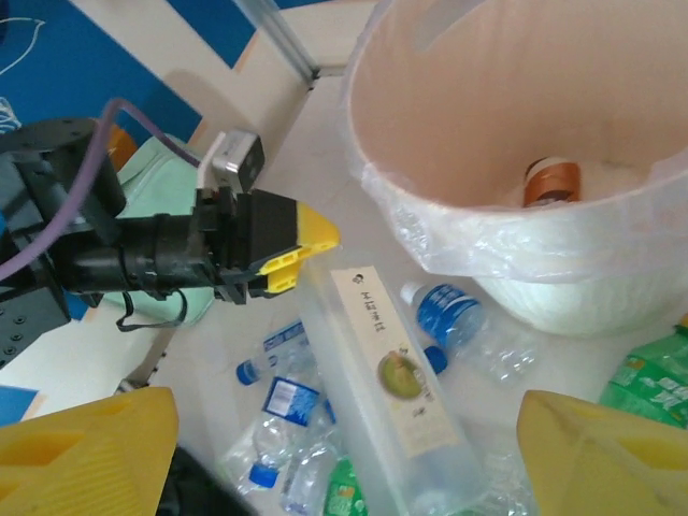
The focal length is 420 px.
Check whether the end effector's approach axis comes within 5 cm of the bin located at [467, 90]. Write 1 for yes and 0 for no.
0
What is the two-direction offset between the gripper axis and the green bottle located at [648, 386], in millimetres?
right by 246 mm and down by 173 mm
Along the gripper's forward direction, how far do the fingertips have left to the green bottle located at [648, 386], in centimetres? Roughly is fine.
approximately 19 cm
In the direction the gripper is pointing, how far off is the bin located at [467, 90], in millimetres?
approximately 365 mm
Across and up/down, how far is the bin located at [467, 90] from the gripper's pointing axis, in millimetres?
right by 115 mm and up by 34 mm
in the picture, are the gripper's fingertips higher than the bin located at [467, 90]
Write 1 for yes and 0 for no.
0
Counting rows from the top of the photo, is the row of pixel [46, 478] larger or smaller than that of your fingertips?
larger
